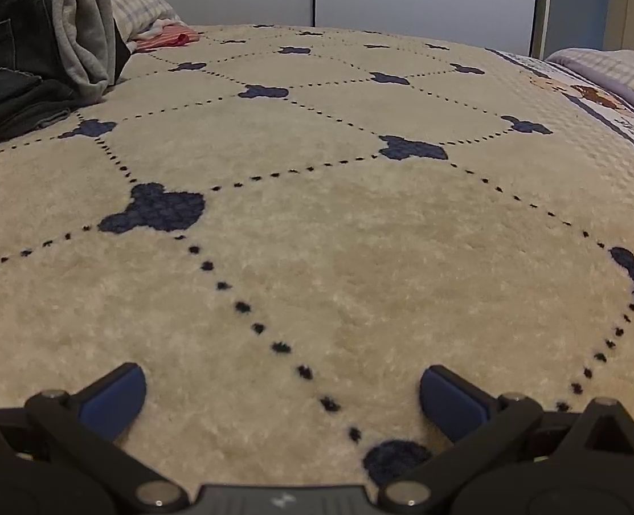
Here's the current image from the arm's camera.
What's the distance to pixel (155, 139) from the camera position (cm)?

Depth: 33.6cm.

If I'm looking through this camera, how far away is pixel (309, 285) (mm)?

About 186mm from the camera.

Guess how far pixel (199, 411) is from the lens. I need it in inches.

It's 5.1in away.

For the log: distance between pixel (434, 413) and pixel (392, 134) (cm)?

About 29.0cm.

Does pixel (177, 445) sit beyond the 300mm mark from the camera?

No

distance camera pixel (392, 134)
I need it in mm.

Around 367mm.

